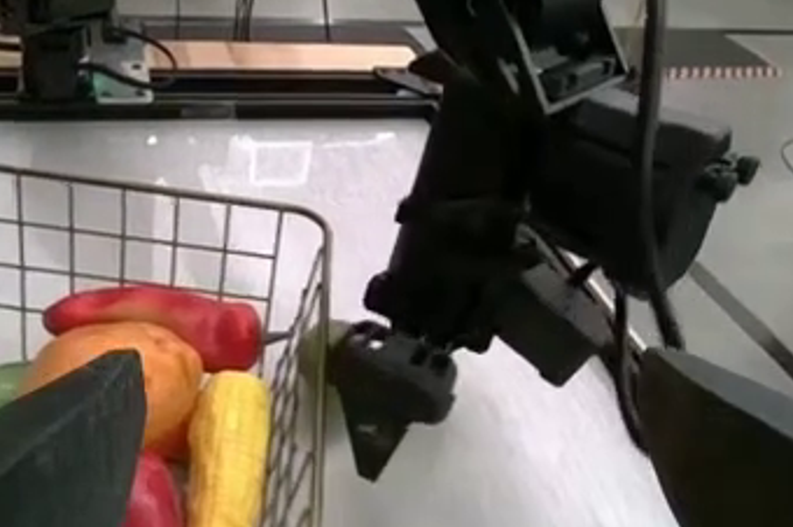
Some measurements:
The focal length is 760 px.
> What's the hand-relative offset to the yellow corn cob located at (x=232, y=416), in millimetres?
Left 54 millimetres; down 140 millimetres; forward 211 millimetres.
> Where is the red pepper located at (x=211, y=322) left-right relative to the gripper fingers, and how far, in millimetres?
Left 67 millimetres.
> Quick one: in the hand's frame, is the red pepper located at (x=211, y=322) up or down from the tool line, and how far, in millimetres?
Down 109 millimetres.
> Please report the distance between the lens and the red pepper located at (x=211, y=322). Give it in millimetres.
381 millimetres.
